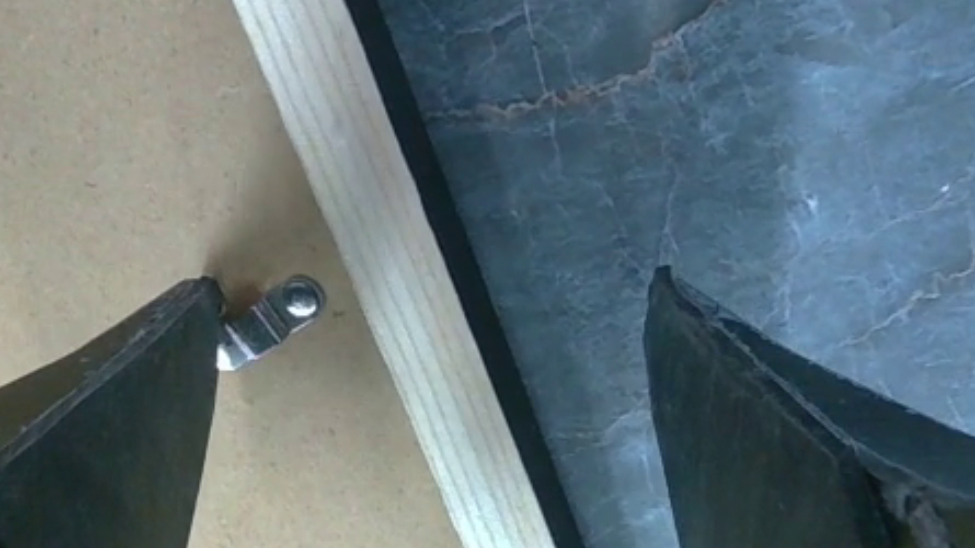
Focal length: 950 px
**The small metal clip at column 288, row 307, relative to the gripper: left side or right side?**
left

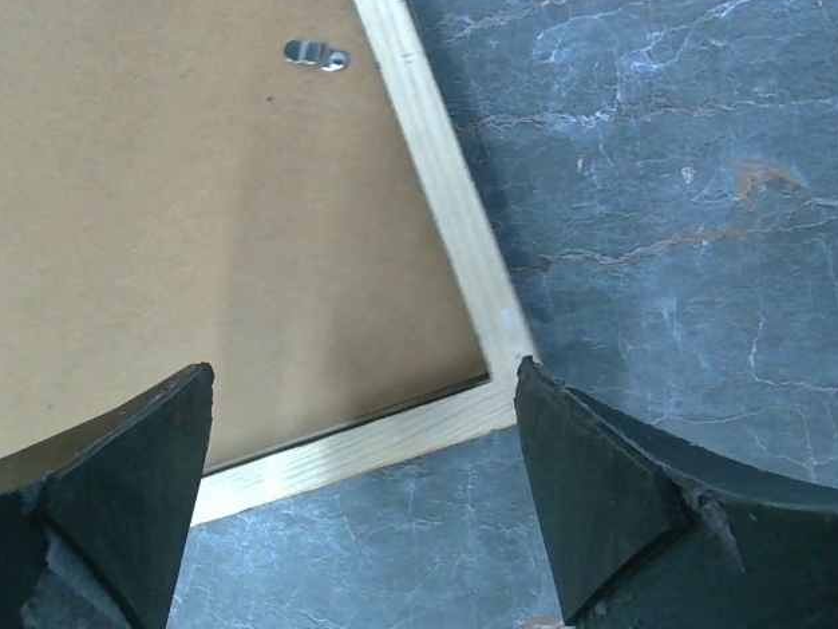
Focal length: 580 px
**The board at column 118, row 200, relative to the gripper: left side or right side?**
left

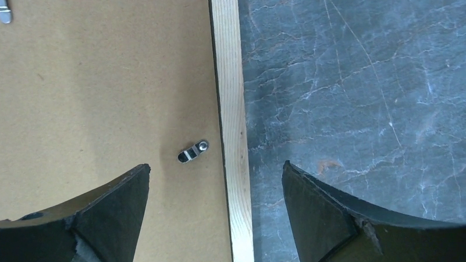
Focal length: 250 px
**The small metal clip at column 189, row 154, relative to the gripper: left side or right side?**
left

